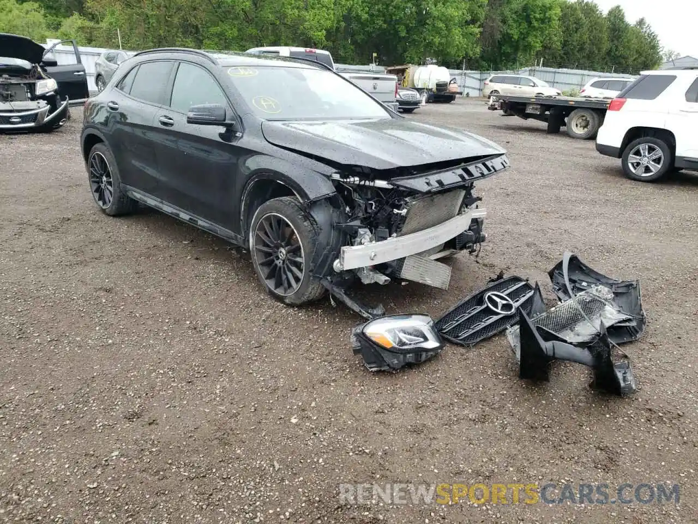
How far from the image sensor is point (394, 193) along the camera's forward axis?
10.8 ft

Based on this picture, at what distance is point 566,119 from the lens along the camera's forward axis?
1433 cm

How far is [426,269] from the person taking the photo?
12.0 feet

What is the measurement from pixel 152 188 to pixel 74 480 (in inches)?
125

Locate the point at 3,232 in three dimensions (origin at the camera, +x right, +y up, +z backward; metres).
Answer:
(-3.55, 0.30, -5.27)

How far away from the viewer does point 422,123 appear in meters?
4.46

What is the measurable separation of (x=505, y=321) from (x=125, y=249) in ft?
11.6

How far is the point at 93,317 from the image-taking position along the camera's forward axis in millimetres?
3654

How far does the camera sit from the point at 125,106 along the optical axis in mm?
5070

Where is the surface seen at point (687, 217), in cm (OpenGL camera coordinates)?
(445, 58, -674)

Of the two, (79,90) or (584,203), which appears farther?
(79,90)

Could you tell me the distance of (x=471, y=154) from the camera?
11.8 feet

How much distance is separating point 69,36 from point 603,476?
42.8m

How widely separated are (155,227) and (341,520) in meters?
4.24

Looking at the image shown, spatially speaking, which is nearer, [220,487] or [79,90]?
[220,487]

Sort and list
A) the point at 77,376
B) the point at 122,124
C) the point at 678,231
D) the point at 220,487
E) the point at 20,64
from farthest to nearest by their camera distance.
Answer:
the point at 20,64
the point at 678,231
the point at 122,124
the point at 77,376
the point at 220,487

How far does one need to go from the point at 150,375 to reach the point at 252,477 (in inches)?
41.7

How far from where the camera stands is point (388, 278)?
3.49 meters

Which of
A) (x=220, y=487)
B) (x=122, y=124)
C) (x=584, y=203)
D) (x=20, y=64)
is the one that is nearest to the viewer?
(x=220, y=487)

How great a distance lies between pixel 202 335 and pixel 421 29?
38.9m

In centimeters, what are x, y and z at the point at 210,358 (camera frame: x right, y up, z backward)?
(-87, -60, -322)

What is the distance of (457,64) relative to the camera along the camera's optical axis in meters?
46.1

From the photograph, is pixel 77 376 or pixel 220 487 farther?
pixel 77 376
